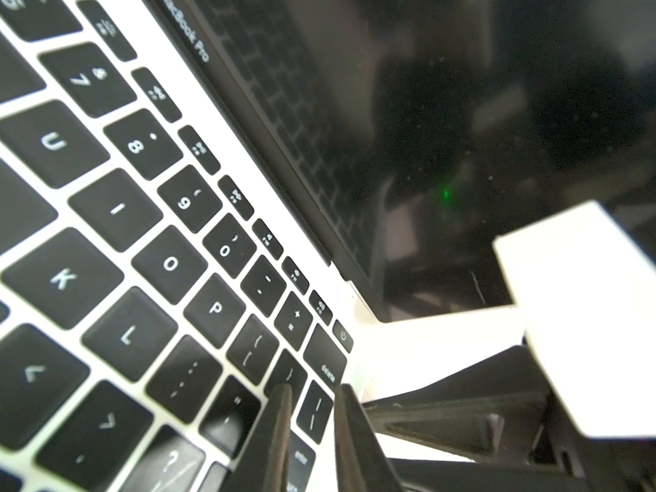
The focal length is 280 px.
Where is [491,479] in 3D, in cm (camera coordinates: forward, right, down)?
(9.8, 5.3, 7.1)

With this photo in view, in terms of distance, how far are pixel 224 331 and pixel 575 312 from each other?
0.087m

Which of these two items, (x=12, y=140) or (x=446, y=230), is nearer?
(x=12, y=140)

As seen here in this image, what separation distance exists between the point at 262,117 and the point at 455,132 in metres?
0.070

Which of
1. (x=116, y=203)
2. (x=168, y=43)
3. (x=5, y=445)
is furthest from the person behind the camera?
(x=168, y=43)

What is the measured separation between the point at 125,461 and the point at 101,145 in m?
0.074

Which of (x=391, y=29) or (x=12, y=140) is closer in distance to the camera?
(x=12, y=140)

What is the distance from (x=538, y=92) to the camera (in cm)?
7.9

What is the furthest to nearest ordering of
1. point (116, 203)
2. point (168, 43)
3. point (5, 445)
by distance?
1. point (168, 43)
2. point (116, 203)
3. point (5, 445)

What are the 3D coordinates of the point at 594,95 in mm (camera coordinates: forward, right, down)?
(76, 68, -36)

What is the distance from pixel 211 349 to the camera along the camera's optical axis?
87 mm

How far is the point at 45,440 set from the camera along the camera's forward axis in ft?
0.183

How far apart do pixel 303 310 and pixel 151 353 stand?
0.193 ft

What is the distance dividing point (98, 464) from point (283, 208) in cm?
9.1

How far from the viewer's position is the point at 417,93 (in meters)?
0.088

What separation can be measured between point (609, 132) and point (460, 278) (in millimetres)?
65

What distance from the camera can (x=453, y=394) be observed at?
4.78 inches

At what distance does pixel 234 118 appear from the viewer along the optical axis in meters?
0.110

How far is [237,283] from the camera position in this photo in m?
0.098

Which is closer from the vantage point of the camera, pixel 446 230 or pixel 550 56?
pixel 550 56

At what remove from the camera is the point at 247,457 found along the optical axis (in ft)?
0.214

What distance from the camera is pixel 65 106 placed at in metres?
0.067

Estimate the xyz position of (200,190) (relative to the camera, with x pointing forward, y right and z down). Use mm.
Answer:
(93, -43, -17)
